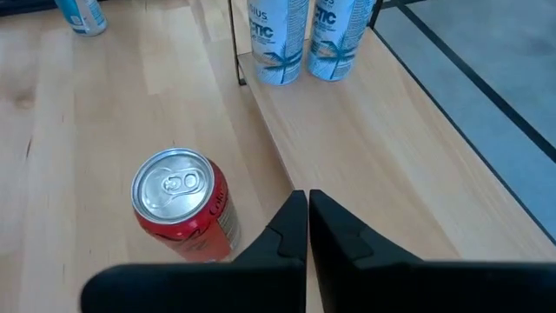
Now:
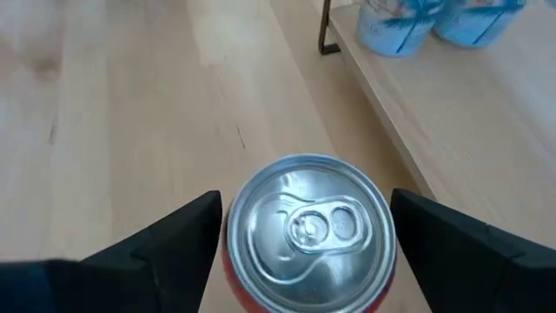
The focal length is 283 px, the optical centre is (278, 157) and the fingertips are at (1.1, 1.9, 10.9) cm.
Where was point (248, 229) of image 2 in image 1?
[142, 185]
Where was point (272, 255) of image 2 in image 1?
[153, 196]
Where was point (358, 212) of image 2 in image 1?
[198, 175]
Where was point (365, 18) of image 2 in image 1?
[257, 63]
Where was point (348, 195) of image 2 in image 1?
[195, 167]
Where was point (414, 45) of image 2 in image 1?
[291, 78]
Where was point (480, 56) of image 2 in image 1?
[338, 86]
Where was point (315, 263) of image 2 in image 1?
[174, 198]
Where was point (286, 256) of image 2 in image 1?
[160, 196]
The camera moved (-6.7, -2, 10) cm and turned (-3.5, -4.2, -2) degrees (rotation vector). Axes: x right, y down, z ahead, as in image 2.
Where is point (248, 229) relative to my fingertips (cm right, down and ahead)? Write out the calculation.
Same point in image 1: (142, 185)
Lens distortion: small
Corrected for the turn = (142, 185) rotated by (3.5, 4.2, 2) degrees = (167, 163)
Shift in x = 167 − 248 = -81 px
Pixels from centre = 167 − 278 = -111 px
Depth = (focal length × move right − pixels from centre × move ahead) / shift = (283 × (-6.7) − (-111) × 10) / (-81) = (-1896.1 − (-1110)) / (-81) = -786.1 / (-81) = 9.7 cm
Right of the camera = (x − centre x) × depth / focal length = (248 − 278) × 9.7 / 283 = -1.0 cm
Down from the camera = (y − centre y) × depth / focal length = (229 − 157) × 9.7 / 283 = 2.5 cm
Offset = (right, down, depth) − fingertips = (-1.0, 2.5, 9.7) − (1.1, 1.9, 10.9) = (-2.1, 0.6, -1.2) cm
Would closing now pinch that exact spot? maybe
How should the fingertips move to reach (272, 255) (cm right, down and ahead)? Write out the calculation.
Same point in image 1: (153, 196)
Lens distortion: small
Corrected for the turn = (153, 196) rotated by (3.5, 4.2, 2) degrees = (177, 174)
Shift in x = 177 − 272 = -95 px
Pixels from centre = 177 − 278 = -101 px
Depth = (focal length × move right − pixels from centre × move ahead) / shift = (283 × (-6.7) − (-101) × 10) / (-95) = (-1896.1 − (-1010)) / (-95) = -886.1 / (-95) = 9.3 cm
Right of the camera = (x − centre x) × depth / focal length = (272 − 278) × 9.3 / 283 = -0.2 cm
Down from the camera = (y − centre y) × depth / focal length = (255 − 157) × 9.3 / 283 = 3.2 cm
Offset = (right, down, depth) − fingertips = (-0.2, 3.2, 9.3) − (1.1, 1.9, 10.9) = (-1.3, 1.3, -1.6) cm
Would closing now pinch that exact spot? yes
